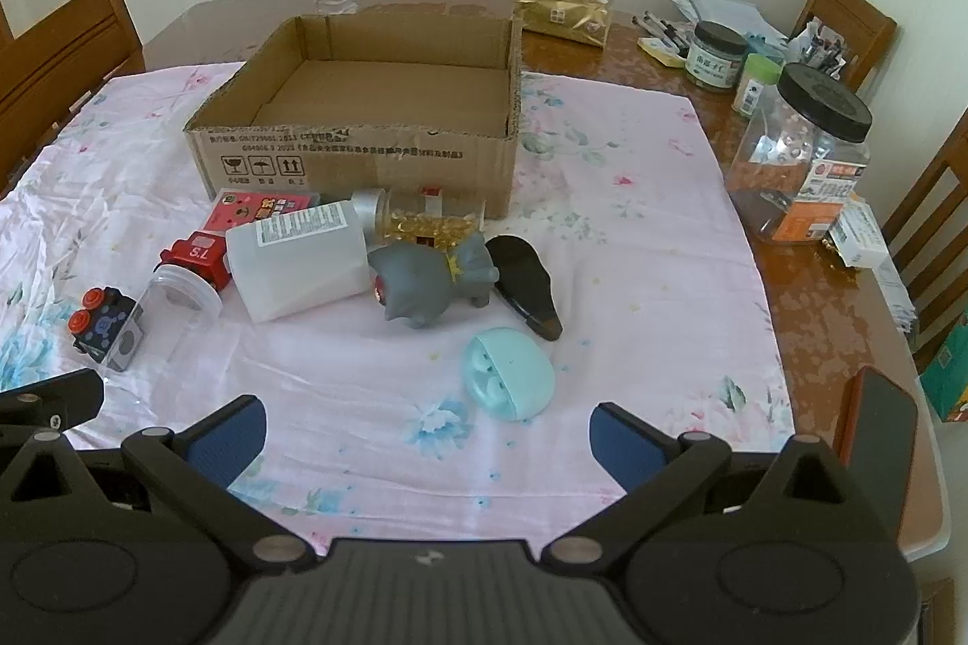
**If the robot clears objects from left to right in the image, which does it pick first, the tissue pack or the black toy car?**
The black toy car

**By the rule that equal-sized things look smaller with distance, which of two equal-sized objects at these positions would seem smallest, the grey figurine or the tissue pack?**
The tissue pack

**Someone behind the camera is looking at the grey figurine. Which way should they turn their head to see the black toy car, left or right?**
Left

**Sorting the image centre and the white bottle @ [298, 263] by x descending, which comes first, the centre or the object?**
The centre

